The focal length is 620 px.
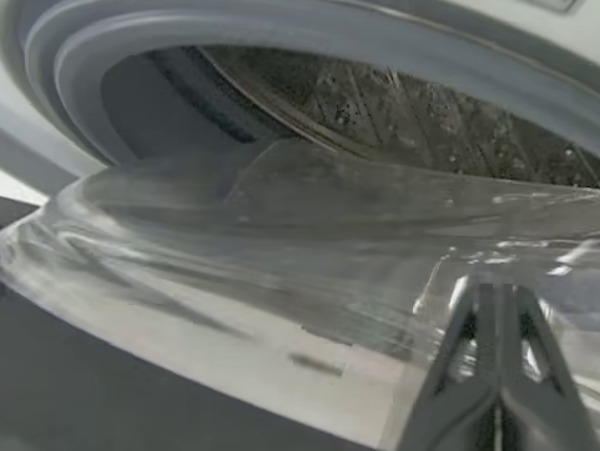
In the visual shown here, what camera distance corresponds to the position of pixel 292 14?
162 mm

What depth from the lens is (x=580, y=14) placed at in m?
0.120

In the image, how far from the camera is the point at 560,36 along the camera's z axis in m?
0.130

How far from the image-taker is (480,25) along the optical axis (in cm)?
14.0

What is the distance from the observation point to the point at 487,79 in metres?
0.154

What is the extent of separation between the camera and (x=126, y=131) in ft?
1.018

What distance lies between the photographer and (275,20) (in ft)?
0.547

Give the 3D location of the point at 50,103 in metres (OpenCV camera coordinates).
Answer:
(-0.093, -0.047, 0.279)

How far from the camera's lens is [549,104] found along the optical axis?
0.505 feet

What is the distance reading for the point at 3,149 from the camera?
0.375m

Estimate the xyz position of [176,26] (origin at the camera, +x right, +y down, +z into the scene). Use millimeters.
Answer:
(-31, -53, 186)

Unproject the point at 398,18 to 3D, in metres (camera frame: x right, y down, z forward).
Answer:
(0.023, -0.049, 0.149)
